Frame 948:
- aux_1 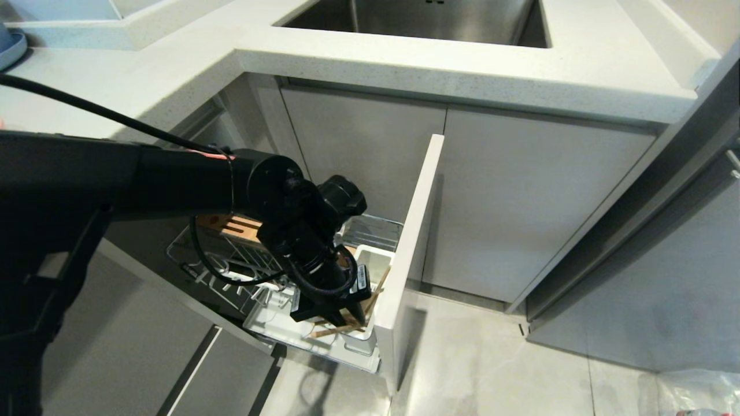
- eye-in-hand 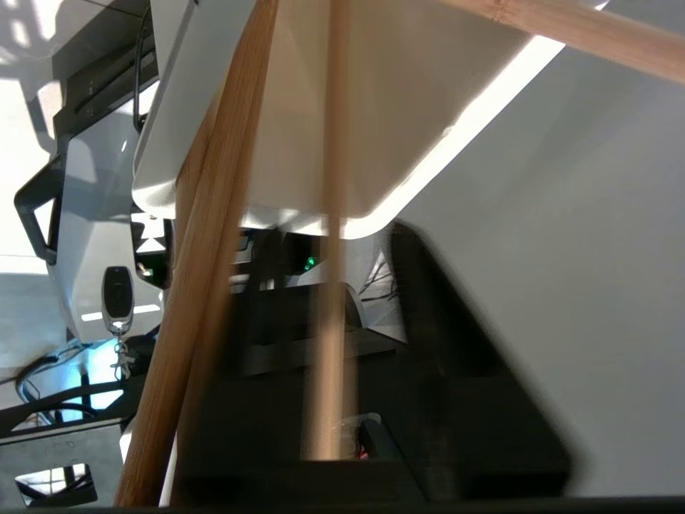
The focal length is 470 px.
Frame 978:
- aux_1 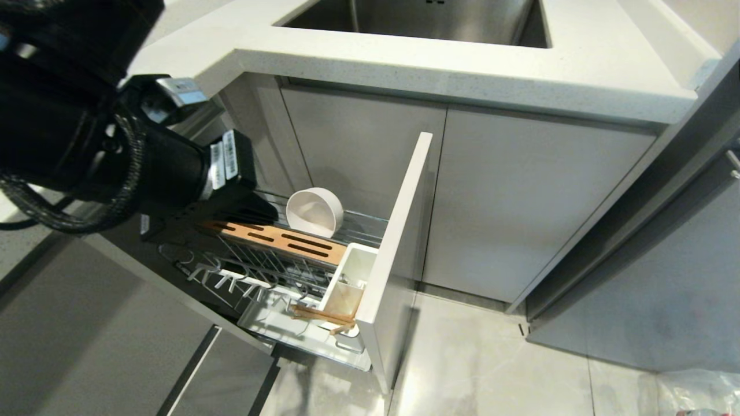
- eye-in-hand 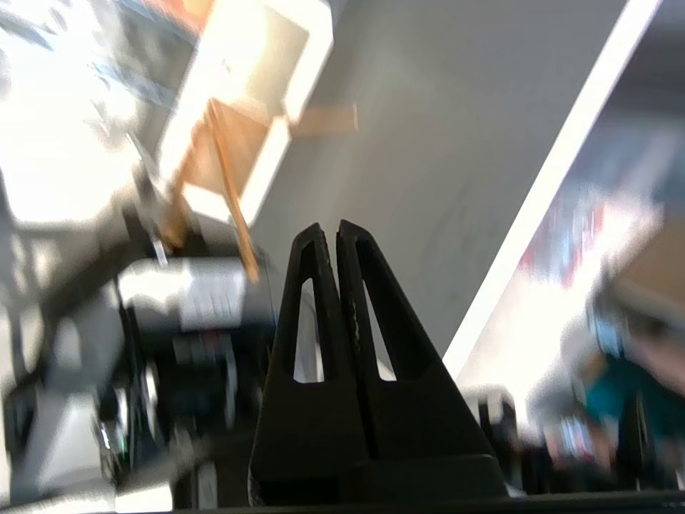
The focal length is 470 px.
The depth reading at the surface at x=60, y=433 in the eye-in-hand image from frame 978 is 69.0 cm.
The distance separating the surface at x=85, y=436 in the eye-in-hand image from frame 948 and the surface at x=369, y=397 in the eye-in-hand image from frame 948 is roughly 23.0 cm.
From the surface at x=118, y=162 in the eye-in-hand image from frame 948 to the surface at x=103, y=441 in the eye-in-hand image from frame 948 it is 31.0 cm.
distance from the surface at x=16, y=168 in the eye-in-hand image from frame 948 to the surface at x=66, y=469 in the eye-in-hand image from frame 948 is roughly 62.1 cm
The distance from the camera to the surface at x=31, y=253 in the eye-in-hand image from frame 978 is 80.0 cm.
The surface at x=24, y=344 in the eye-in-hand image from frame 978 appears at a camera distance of 84.5 cm.
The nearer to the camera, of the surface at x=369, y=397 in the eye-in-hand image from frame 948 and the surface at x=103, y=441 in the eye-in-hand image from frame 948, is the surface at x=103, y=441 in the eye-in-hand image from frame 948.
